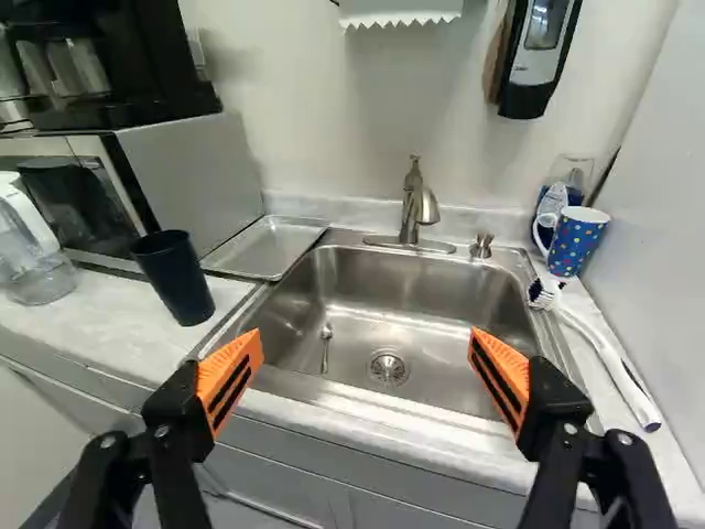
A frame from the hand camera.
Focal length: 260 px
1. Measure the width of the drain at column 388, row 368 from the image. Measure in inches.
Just about 4.0 in.
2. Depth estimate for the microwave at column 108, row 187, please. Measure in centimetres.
47.2 cm or so.
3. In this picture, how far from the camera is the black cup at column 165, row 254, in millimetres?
I'd estimate 412 mm.
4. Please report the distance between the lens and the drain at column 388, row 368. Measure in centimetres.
It's 67.5 cm away.
